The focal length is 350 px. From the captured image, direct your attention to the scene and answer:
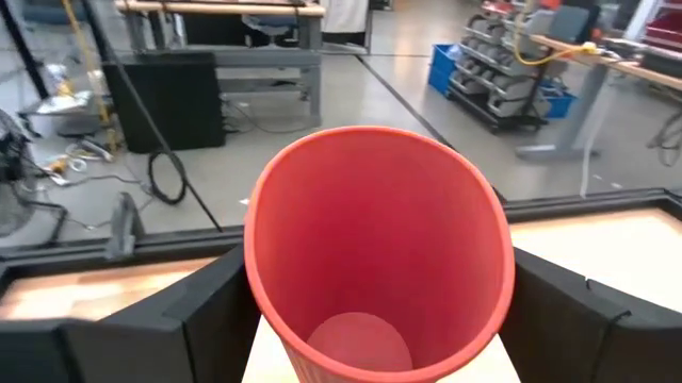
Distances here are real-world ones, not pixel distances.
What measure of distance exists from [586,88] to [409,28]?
3221mm

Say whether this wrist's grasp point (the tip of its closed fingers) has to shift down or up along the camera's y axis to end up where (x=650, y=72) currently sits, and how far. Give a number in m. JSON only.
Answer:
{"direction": "up", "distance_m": 0.591}

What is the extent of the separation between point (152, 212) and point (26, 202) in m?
0.497

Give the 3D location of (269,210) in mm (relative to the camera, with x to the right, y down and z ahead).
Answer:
(-24, 5, 111)

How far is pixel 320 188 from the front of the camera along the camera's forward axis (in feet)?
0.431

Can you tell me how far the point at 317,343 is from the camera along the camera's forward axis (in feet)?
0.560

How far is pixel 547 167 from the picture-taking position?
239.9cm

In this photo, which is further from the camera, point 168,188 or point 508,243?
point 168,188

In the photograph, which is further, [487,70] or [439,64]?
[439,64]

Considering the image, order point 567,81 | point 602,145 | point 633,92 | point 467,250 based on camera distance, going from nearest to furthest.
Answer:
point 467,250 → point 602,145 → point 567,81 → point 633,92

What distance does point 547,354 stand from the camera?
0.074 m

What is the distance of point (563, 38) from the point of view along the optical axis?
2.138m

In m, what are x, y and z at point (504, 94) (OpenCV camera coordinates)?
(1.228, -0.770, 2.625)

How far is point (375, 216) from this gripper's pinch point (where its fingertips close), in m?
0.038

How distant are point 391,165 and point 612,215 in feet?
1.771

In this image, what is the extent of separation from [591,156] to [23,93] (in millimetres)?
4343

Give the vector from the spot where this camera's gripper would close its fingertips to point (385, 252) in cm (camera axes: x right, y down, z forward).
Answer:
(0.8, 0.7, 4.5)

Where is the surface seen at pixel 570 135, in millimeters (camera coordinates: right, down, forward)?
(1638, -428, 2472)

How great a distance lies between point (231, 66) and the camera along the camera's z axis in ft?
7.734

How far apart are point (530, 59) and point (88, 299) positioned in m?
2.814

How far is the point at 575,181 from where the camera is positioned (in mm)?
2258

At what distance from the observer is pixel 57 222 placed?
160.4 cm

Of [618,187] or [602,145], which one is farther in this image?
[602,145]

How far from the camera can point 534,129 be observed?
2.913 meters

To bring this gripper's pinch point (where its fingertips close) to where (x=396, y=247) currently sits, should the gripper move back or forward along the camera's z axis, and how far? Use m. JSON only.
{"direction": "forward", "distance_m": 0.041}

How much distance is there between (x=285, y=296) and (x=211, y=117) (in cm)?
230.3

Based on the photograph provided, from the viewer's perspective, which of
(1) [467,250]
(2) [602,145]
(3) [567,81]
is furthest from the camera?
(3) [567,81]
